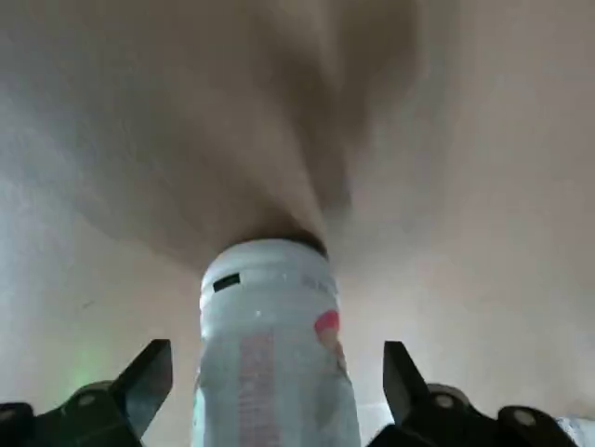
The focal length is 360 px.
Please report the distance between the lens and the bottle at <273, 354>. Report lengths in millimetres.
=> 126 mm
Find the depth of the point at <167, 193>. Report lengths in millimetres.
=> 135 mm
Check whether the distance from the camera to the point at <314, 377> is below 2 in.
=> no
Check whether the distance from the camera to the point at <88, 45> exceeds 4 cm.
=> yes
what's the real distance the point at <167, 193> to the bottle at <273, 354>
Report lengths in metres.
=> 0.070 m
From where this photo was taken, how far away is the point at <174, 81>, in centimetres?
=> 10.1 cm
